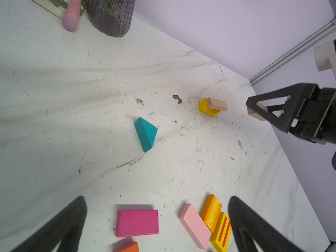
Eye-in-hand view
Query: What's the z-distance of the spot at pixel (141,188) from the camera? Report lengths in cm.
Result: 23.6 centimeters
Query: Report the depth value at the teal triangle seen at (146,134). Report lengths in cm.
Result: 25.1 centimeters
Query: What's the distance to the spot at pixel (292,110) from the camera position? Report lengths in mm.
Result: 212 millimeters
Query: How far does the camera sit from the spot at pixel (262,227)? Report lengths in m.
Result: 0.071 meters
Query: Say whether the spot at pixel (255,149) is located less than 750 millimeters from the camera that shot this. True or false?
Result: true
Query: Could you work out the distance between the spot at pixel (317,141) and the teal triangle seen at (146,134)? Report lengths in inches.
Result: 10.2 inches
